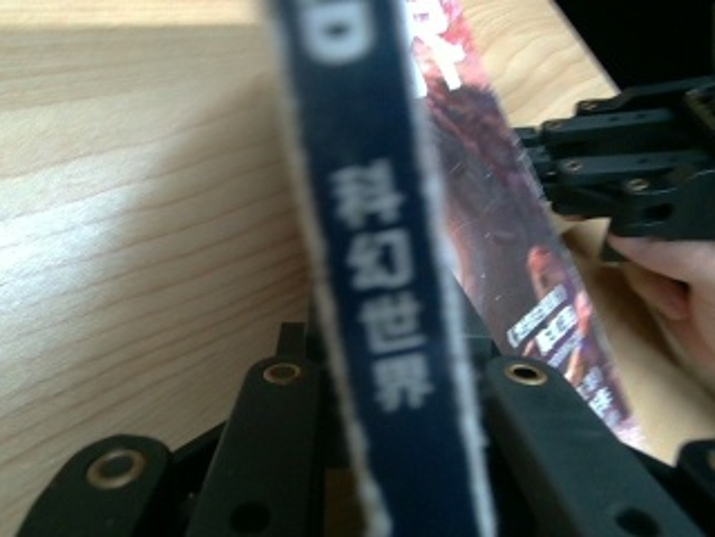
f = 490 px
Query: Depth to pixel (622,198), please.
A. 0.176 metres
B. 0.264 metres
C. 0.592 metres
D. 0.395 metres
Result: A
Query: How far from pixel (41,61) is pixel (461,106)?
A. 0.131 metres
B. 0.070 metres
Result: A
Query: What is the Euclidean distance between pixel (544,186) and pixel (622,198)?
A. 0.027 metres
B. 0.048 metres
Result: A
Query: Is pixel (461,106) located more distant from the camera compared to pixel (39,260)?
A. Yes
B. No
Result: A
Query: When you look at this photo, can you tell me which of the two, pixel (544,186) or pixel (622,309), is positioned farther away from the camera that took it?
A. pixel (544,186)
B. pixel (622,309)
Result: B
